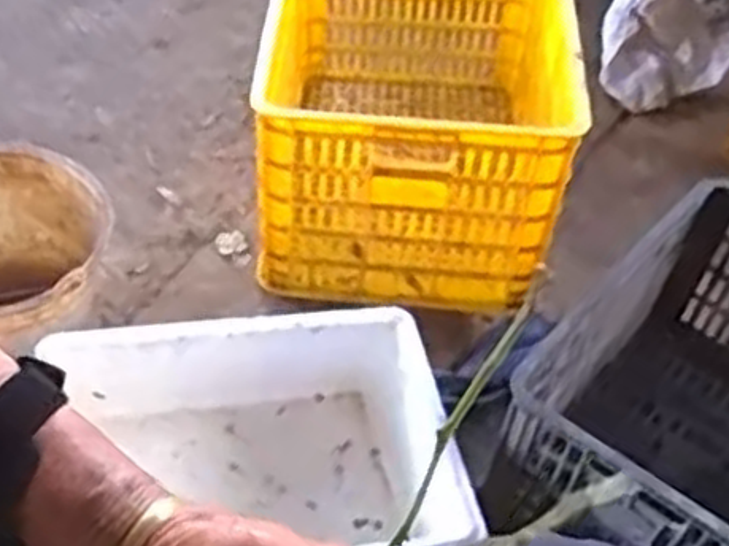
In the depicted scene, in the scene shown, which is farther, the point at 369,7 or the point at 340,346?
the point at 369,7

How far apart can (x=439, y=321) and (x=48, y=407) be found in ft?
3.987

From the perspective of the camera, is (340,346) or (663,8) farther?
(663,8)

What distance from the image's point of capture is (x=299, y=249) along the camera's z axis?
1.490 metres

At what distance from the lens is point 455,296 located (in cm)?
151.2

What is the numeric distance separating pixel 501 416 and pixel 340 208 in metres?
0.398

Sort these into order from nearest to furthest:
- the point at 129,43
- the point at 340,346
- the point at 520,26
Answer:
the point at 340,346 < the point at 520,26 < the point at 129,43

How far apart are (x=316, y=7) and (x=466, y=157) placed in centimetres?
66.0

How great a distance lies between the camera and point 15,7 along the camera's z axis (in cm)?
206.6

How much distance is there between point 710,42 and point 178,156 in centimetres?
97.3

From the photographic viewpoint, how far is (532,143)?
4.350 ft

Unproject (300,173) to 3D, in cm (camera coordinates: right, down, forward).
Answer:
(-8.6, -12.9, 140.2)

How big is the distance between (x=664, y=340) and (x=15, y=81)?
1.189 metres

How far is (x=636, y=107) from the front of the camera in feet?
6.583

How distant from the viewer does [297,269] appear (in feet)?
4.948

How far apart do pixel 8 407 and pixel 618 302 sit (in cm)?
121.4

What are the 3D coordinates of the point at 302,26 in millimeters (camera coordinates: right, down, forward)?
(-114, -434, 1908)

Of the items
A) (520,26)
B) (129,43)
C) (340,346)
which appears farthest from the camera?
(129,43)

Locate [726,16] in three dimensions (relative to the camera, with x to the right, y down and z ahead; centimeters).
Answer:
(63.2, -44.7, 197.8)

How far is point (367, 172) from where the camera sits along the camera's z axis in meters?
1.400

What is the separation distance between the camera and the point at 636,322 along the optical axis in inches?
60.40

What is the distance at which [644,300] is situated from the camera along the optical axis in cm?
151.9
